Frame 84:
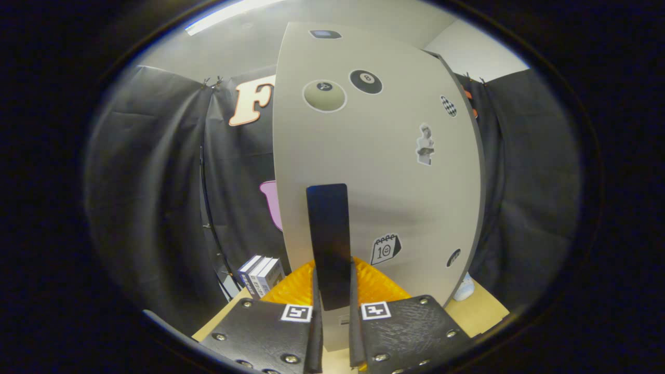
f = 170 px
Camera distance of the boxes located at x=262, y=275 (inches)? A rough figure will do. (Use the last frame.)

about 8in

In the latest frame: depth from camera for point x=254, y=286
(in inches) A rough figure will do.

about 8in

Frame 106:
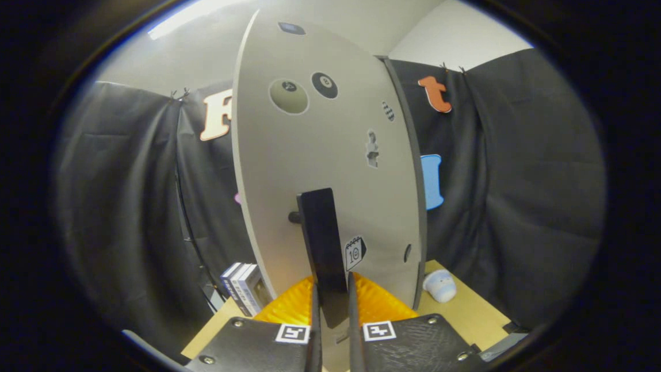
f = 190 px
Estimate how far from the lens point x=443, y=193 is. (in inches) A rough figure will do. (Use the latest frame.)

about 13in

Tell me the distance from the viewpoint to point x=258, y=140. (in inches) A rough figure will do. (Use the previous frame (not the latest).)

about 11in

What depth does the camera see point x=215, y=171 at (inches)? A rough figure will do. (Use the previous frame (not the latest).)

about 11in

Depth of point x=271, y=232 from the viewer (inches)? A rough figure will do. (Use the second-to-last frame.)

about 12in

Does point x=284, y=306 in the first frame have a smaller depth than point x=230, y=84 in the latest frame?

yep

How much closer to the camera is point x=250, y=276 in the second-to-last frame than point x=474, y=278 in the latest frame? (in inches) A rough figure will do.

5in

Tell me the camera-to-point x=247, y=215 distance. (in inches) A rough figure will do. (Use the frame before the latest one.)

about 11in

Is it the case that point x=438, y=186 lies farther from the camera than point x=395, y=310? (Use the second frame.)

yep

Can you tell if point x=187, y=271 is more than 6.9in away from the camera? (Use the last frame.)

yep

